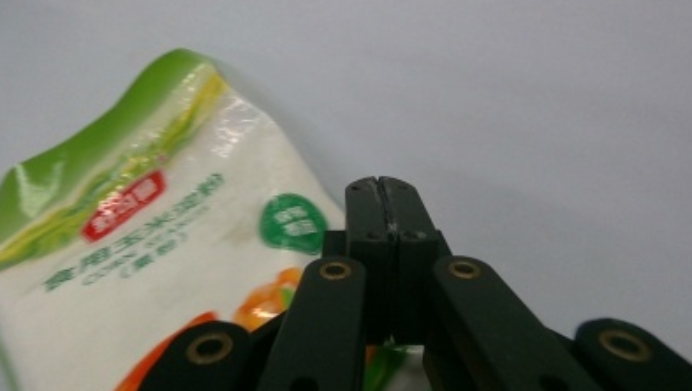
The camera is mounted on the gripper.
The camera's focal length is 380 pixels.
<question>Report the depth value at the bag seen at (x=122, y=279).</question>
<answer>16.0 cm.</answer>
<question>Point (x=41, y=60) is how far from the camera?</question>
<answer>23.7 cm.</answer>
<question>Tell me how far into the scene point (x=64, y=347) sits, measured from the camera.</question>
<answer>15.0 cm.</answer>
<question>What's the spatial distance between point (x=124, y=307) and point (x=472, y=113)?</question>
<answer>17.2 cm.</answer>
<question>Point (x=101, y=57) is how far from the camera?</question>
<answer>23.1 cm.</answer>
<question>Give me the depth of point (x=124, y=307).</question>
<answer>15.5 cm.</answer>
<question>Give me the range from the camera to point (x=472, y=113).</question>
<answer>17.8 cm.</answer>
